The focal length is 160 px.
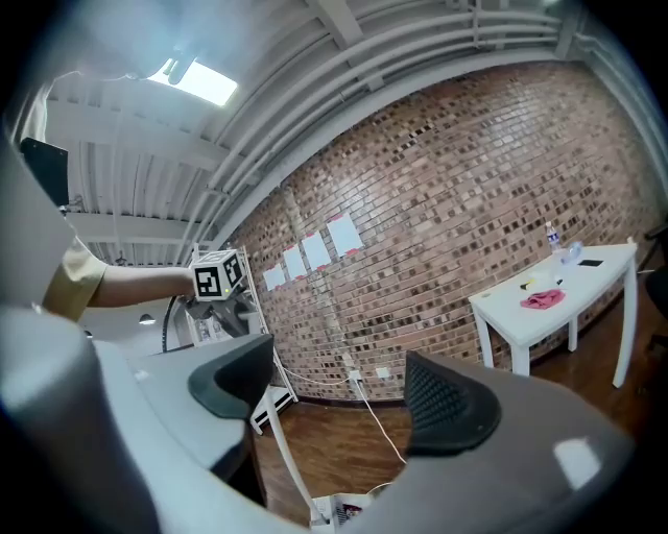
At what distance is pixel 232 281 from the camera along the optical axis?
26.1 cm

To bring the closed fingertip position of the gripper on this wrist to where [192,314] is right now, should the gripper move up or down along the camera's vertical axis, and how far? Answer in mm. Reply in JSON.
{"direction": "down", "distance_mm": 58}

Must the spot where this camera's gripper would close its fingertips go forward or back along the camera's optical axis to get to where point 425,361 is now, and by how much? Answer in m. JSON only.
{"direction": "back", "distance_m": 0.040}

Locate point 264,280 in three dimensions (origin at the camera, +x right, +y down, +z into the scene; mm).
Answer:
(-773, 204, 1670)

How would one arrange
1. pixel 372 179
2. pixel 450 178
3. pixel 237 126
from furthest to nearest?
pixel 237 126
pixel 372 179
pixel 450 178

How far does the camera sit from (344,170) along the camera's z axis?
119.9cm

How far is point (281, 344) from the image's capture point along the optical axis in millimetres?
1574

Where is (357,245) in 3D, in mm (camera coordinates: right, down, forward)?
(174, -120, 1159)

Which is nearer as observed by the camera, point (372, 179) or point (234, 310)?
point (234, 310)

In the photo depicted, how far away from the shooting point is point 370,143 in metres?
1.089

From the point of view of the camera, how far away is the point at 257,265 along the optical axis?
68.43 inches

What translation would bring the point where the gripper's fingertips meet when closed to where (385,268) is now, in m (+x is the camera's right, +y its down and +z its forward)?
(0.364, -0.006, 0.956)

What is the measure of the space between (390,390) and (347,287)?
36.59 inches

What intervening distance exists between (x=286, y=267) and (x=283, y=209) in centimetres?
59.7

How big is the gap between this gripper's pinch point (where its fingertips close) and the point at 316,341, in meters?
1.420

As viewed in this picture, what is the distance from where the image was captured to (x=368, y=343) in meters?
1.117

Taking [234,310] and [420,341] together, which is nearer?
[234,310]

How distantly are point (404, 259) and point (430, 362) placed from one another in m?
1.031

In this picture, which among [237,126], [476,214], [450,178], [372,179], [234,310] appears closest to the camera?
[234,310]

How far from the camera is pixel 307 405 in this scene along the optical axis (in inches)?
54.22

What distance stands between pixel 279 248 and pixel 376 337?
120.8 centimetres

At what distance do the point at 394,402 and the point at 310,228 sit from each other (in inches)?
64.50

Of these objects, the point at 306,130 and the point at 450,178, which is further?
the point at 306,130

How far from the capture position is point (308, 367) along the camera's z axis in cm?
140.5

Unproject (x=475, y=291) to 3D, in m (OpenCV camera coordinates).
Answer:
(0.882, 0.186, 0.784)

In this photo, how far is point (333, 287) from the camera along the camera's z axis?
4.125ft

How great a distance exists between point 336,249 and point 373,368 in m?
1.000
